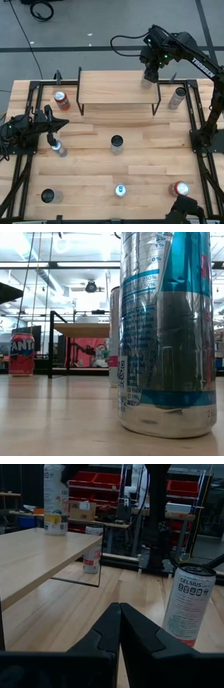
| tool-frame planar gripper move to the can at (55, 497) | Left by 0.12 metres, up by 0.07 metres. |
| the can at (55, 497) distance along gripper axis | 0.40 metres. |
